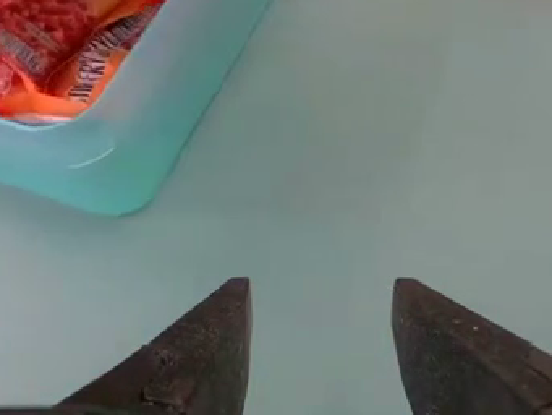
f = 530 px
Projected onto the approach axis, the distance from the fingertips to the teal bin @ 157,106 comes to 10.4 cm.
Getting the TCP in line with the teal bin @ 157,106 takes 5.5 cm to the left and 2.4 cm up.
